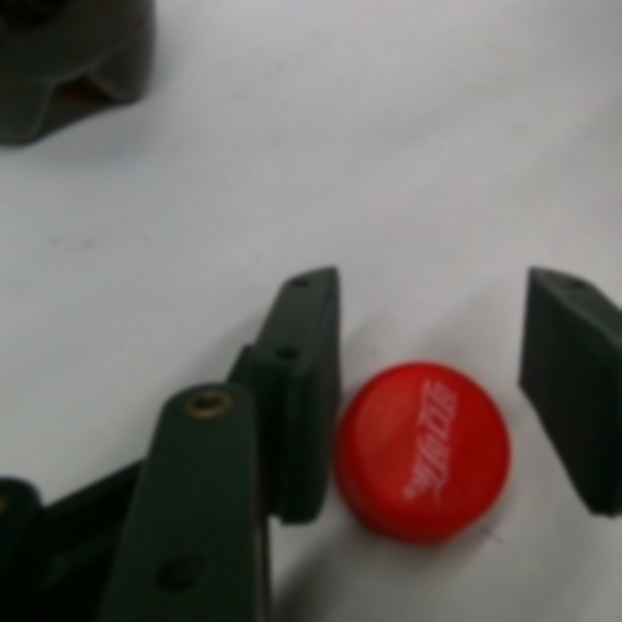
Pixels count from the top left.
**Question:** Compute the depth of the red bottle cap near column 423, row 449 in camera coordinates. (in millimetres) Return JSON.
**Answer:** {"answer_mm": 94}

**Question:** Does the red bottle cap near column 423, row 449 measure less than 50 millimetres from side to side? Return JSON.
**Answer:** {"answer": true}

